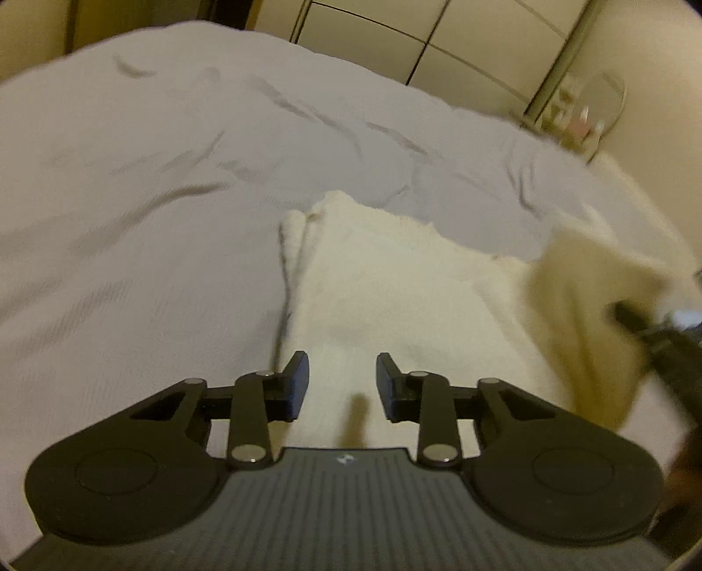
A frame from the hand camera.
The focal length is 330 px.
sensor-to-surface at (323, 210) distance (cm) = 30
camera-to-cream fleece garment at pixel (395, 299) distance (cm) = 25
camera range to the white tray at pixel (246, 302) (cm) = can't see any white tray
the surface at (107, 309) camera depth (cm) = 18
